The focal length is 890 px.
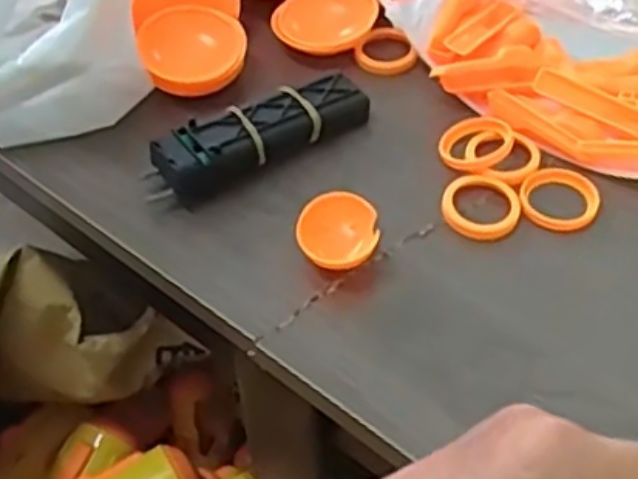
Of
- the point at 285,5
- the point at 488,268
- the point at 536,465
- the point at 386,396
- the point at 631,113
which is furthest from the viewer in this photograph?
the point at 285,5

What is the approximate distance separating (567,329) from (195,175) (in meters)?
0.177

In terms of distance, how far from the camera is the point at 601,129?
1.439 ft

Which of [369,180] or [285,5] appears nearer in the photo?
[369,180]

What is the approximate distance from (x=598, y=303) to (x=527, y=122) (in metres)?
0.104

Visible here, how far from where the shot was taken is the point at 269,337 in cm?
36.8

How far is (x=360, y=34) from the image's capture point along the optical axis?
1.564 feet

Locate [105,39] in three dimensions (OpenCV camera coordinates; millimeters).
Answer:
(-103, -97, 426)

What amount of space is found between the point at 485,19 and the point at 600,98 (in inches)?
3.11

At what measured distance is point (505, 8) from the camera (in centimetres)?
49.6

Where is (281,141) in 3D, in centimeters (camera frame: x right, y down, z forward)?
(-1.8, -4.8, 43.0)

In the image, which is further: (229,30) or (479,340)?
(229,30)

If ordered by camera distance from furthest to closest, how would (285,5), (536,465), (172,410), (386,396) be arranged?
(172,410) > (285,5) > (386,396) > (536,465)

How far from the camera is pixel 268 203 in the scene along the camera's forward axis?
0.423 metres

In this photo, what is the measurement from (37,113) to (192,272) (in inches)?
4.60

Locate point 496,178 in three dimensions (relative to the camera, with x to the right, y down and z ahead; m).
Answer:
(0.083, -0.029, 0.421)

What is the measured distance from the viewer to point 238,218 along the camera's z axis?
421 mm

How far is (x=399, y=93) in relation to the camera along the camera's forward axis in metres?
0.471

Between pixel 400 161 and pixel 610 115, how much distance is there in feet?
0.350

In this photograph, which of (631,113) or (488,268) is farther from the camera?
(631,113)

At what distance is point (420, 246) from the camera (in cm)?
40.2

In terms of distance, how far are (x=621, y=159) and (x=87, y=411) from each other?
0.480 metres

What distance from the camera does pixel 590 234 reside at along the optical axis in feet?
1.323
